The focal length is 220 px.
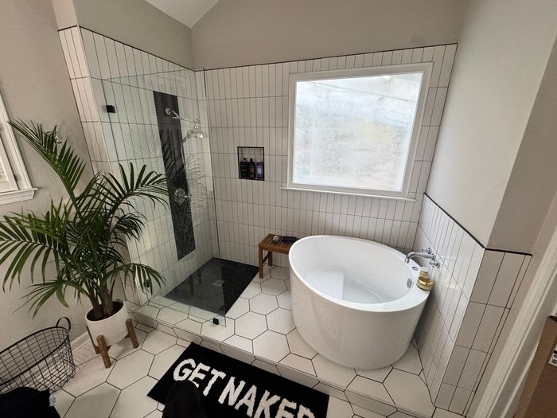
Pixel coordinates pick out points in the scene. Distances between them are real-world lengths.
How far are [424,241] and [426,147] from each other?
30.4 inches

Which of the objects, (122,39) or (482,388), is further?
(122,39)

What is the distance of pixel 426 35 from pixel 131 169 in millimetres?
2244

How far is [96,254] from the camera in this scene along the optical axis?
1.43 meters

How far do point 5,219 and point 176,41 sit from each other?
6.24 ft

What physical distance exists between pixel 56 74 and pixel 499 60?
250 cm

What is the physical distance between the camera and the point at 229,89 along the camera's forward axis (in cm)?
222

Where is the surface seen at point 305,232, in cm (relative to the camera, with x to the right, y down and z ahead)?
(29, 25, 241)

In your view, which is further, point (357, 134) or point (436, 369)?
point (357, 134)

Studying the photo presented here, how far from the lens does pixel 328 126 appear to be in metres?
2.09

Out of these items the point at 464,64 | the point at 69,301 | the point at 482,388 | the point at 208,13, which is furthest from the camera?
the point at 208,13

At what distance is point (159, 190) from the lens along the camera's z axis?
1792 mm

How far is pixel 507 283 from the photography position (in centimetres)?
100

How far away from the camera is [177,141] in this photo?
2.04m

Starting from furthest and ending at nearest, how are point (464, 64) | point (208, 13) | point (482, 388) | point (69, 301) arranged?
point (208, 13) > point (69, 301) > point (464, 64) > point (482, 388)

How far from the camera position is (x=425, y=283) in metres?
1.46

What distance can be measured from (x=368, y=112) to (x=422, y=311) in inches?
64.6

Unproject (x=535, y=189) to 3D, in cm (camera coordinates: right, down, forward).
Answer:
(104, -8, 89)

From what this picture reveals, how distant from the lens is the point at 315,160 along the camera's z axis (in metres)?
2.22

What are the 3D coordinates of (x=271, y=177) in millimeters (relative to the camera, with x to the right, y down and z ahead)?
(-72, -338, 2342)

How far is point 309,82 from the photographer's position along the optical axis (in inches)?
79.1

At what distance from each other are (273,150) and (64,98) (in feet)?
5.22

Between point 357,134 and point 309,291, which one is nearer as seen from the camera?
point 309,291
